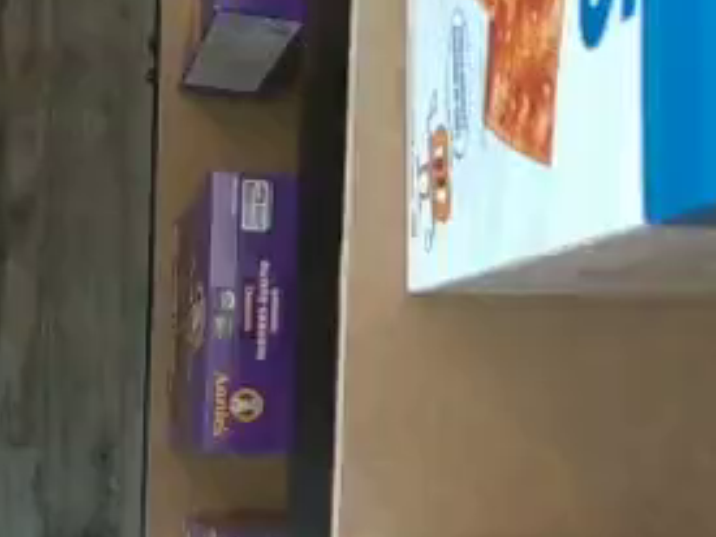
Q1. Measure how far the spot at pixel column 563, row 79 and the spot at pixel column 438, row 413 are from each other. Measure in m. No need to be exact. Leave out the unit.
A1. 0.11

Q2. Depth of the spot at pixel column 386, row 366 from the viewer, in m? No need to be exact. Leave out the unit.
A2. 0.32

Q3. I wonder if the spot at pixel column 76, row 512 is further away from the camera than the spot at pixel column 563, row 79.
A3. Yes.

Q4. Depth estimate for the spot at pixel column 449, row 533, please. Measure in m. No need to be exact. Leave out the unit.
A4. 0.32

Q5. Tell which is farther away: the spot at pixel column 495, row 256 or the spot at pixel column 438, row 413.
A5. spot at pixel column 438, row 413

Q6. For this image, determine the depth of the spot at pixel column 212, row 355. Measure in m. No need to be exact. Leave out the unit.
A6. 0.76

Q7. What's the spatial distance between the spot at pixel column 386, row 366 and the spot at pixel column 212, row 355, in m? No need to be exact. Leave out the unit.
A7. 0.45

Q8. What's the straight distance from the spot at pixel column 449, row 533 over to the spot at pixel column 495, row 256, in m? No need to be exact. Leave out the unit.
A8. 0.08

